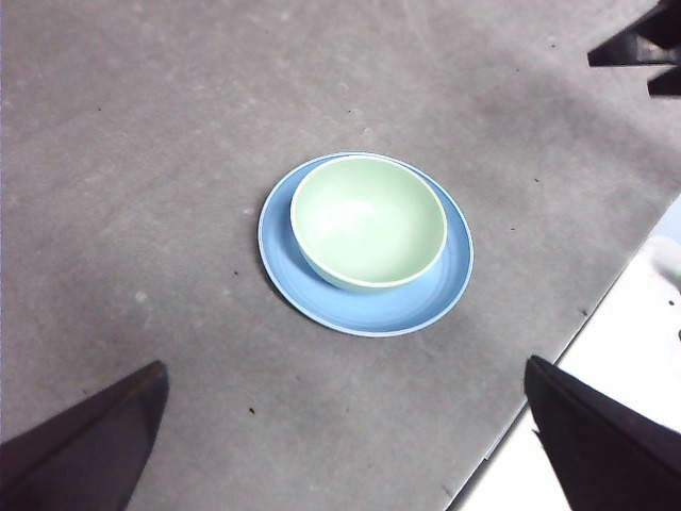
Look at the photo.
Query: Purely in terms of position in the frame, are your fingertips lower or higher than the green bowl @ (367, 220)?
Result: Lower.
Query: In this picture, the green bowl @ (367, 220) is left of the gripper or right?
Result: Right.
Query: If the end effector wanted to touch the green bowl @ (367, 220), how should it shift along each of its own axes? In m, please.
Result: Right by 0.017 m, down by 0.061 m, forward by 0.347 m.
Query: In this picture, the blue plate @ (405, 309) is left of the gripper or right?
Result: Right.
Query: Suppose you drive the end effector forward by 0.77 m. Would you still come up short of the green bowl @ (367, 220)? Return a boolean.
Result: False
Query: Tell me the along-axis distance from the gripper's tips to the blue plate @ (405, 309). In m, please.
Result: Approximately 0.279 m.
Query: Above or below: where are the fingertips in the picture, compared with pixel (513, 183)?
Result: Below.
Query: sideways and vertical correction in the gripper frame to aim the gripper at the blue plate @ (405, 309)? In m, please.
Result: Right by 0.050 m, down by 0.123 m.
